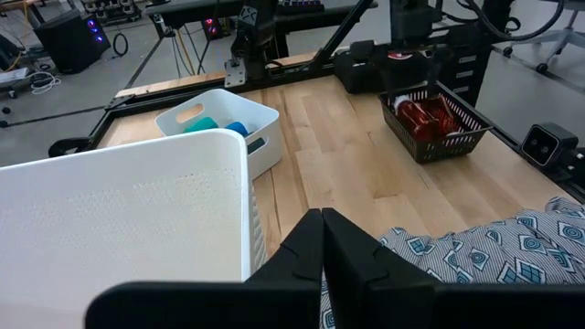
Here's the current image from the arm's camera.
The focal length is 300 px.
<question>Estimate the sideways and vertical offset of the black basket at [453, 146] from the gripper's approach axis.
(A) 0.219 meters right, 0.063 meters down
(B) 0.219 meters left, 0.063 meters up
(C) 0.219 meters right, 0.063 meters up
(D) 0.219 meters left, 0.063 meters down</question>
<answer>(A)</answer>
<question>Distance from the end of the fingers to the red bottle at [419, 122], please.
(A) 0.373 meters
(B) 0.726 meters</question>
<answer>(A)</answer>
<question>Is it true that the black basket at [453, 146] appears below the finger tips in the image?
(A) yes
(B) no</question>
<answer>(B)</answer>
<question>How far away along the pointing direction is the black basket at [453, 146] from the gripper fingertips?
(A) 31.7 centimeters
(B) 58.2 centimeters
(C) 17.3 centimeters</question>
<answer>(A)</answer>
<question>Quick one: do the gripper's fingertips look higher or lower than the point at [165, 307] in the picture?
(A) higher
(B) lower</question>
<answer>(A)</answer>
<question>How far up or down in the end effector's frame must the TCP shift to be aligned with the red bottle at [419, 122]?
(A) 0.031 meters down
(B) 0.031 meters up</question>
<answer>(A)</answer>
